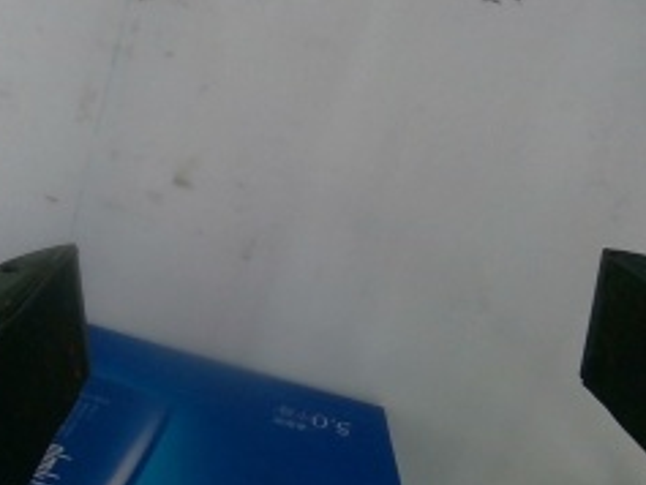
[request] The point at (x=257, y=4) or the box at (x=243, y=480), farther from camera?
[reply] point at (x=257, y=4)
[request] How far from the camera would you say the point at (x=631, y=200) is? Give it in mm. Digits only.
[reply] 259
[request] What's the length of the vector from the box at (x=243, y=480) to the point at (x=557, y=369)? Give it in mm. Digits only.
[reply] 157
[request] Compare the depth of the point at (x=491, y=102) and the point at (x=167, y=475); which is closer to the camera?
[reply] point at (x=167, y=475)
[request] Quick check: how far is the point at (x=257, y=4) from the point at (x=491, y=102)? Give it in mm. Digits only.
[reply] 102
